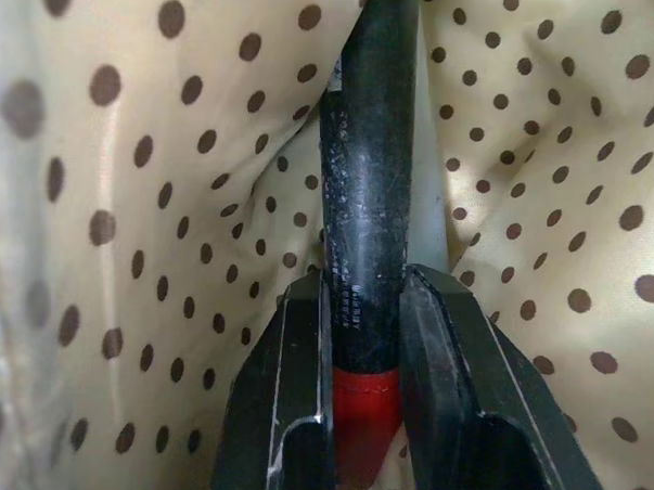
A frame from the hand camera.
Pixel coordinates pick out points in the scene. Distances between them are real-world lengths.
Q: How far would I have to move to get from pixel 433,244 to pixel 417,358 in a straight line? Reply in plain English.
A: The distance from pixel 433,244 to pixel 417,358 is 4.7 centimeters.
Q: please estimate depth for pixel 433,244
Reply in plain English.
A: Pixel 433,244 appears at a camera distance of 11.5 centimeters.
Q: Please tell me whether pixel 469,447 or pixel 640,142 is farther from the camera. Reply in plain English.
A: Between pixel 469,447 and pixel 640,142, the greater distance from the camera belongs to pixel 640,142.
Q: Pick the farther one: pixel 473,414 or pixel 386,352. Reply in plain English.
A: From the camera's viewpoint, the farther of pixel 473,414 and pixel 386,352 is pixel 386,352.
